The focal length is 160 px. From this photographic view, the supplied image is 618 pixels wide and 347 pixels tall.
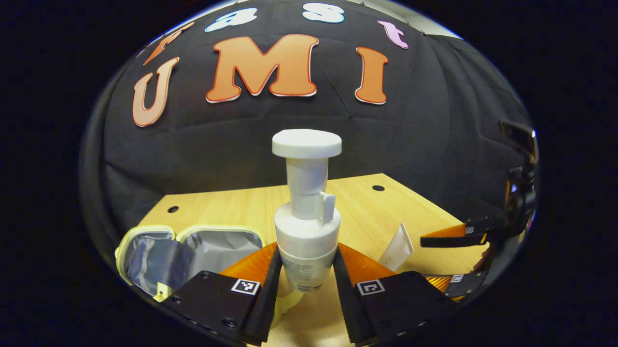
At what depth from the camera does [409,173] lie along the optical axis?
0.751 m

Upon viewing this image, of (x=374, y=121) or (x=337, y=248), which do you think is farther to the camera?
(x=374, y=121)

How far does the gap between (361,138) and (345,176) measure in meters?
0.210

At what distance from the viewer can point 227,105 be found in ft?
1.351

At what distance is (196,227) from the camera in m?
0.292

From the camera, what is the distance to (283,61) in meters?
0.362

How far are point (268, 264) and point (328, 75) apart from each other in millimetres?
579

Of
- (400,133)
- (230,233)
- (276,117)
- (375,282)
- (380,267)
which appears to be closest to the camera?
(375,282)

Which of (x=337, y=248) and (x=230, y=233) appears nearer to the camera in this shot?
(x=337, y=248)

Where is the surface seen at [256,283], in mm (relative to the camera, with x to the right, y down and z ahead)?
(-31, 71, 66)

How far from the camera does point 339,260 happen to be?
4.26 inches

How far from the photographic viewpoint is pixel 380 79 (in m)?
0.455

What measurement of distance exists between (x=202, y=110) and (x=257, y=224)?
47.8 cm

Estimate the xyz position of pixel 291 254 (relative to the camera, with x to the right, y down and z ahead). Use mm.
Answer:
(-12, 64, 98)

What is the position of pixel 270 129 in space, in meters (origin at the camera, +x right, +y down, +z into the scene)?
(-0.133, -0.188, 0.502)

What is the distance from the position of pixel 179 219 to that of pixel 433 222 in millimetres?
877

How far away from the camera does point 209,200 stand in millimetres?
530

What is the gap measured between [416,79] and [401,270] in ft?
2.832

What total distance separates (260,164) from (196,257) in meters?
0.433

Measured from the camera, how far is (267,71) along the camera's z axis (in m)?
0.374

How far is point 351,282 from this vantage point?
0.239ft

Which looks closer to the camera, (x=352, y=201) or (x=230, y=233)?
(x=230, y=233)

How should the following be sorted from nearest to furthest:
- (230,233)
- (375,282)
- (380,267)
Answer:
(375,282) < (380,267) < (230,233)
